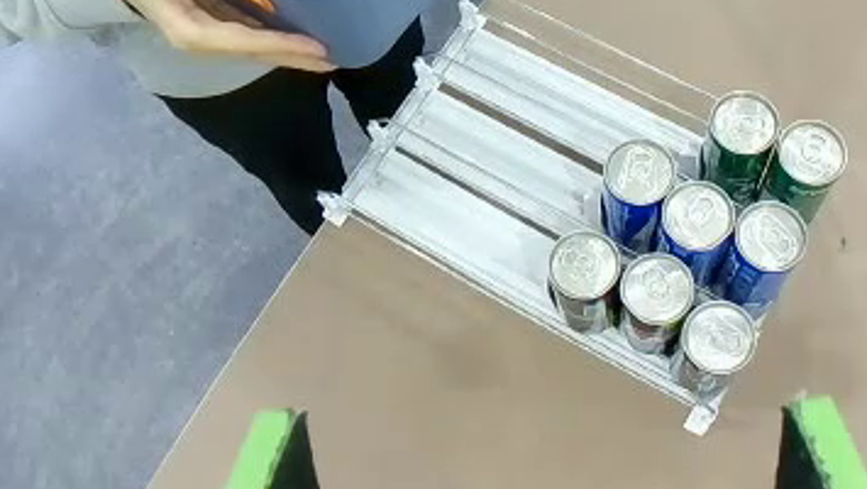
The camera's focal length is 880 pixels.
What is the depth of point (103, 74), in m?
1.910
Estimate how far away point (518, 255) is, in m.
0.742
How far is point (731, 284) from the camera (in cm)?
65.9
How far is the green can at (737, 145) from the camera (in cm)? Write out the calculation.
Physical span ≈ 4.9 cm
Edge pixels: (707, 135), (769, 156)
Apparent span = sqrt((769 - 707)^2 + (156 - 135)^2) = 65 px
Depth = focal length * physical span / apparent span = 880 * 4.9 / 65 = 66.3 cm
